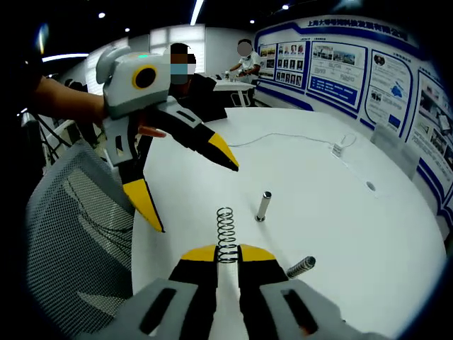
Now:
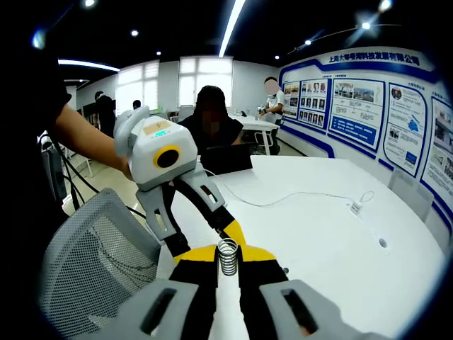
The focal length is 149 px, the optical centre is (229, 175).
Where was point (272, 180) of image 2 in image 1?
[248, 126]
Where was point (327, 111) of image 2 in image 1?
[305, 72]
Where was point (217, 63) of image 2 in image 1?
[189, 31]
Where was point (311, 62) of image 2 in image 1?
[289, 26]
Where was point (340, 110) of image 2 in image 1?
[319, 71]
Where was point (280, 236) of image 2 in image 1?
[259, 171]
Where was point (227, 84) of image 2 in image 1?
[200, 51]
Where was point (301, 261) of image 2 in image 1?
[284, 194]
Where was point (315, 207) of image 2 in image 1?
[293, 147]
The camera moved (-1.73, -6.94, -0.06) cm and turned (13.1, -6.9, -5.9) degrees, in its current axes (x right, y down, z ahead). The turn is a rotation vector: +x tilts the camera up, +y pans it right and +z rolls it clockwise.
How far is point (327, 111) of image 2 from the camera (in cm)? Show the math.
Same point in image 1: (305, 72)
Lens distortion: too large to triangulate
Depth by eye ≈ 225.8 cm
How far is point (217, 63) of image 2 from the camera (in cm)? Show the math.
Same point in image 1: (189, 31)
Lens distortion: too large to triangulate
Depth by eye ≈ 360.8 cm
